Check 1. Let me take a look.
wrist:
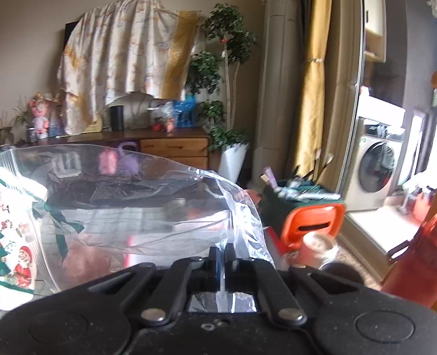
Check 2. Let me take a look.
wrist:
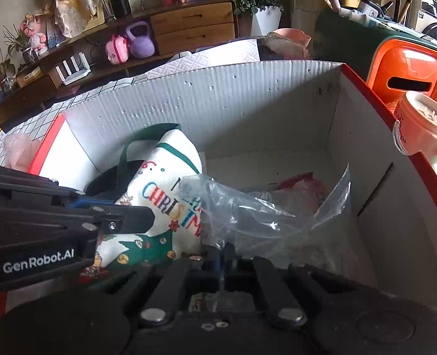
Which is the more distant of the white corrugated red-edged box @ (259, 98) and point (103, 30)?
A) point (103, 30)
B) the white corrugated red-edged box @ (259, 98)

A

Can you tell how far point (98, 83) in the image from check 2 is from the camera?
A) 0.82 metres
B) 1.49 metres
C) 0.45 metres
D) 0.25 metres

B

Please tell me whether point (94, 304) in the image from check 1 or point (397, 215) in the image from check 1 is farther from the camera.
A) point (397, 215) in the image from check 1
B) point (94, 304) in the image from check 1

A

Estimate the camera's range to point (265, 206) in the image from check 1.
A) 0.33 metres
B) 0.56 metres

B

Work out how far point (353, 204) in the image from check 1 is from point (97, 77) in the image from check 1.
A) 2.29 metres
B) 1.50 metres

A

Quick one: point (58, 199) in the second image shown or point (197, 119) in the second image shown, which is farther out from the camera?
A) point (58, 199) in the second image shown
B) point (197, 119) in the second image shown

B

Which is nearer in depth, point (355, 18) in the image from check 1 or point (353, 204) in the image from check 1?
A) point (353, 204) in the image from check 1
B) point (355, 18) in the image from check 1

B

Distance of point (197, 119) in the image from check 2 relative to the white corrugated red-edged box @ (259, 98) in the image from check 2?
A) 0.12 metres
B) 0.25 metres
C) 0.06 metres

C

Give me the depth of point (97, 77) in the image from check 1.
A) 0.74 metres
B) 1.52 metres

B

